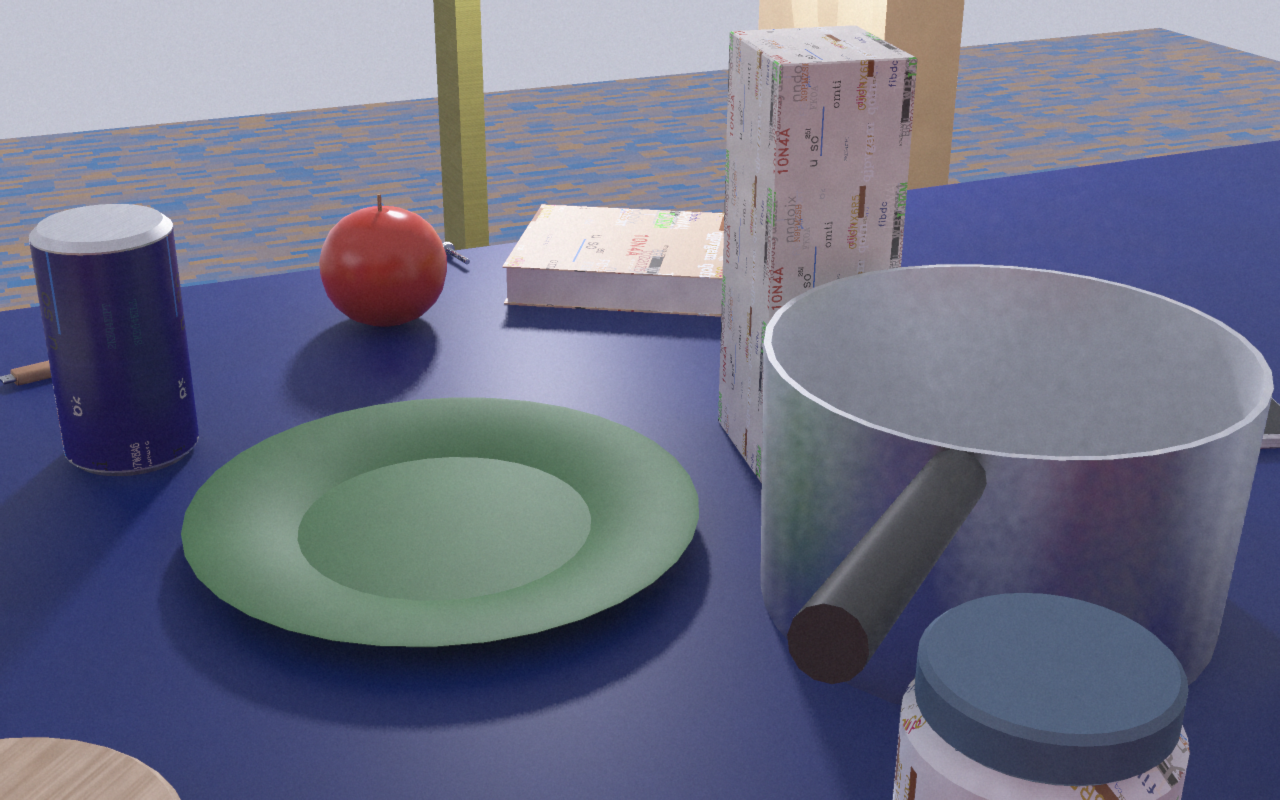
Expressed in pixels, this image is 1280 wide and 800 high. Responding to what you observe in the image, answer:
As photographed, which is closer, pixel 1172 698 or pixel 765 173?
pixel 1172 698

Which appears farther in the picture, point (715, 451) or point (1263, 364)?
point (715, 451)

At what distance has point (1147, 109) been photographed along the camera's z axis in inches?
206.28

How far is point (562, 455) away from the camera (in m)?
0.782

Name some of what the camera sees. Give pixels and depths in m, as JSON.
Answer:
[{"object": "box", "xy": [805, 186], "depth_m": 0.713}, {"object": "can", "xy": [115, 337], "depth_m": 0.744}]

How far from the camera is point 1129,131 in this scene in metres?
4.984

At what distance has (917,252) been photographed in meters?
1.086

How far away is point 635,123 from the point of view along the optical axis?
16.531ft

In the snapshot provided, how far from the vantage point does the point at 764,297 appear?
0.739 metres

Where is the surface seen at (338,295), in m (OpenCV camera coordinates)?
(-0.178, -0.062, 0.929)

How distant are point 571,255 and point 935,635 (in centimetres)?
63.0

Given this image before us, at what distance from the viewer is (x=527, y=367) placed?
90.2cm

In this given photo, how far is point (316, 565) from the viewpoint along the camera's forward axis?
2.274 ft

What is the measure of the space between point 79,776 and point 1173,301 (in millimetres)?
482

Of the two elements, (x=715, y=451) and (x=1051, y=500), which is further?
(x=715, y=451)

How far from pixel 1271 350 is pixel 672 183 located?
3.574 meters

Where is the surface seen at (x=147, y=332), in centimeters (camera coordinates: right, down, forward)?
(-23.6, -3.2, 75.1)

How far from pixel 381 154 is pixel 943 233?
3759 millimetres
